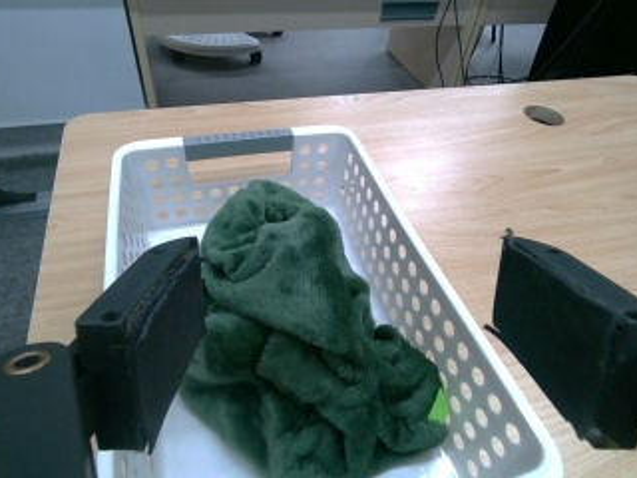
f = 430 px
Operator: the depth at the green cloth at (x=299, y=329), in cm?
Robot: 19.3 centimeters
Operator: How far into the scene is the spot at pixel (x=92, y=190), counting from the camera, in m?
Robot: 0.369 meters
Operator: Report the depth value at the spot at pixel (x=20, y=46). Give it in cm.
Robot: 119.7 centimeters
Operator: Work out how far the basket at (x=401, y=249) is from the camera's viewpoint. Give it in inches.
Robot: 10.5 inches
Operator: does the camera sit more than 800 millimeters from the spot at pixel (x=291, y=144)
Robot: No
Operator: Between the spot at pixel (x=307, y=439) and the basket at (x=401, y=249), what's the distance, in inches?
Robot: 4.8 inches
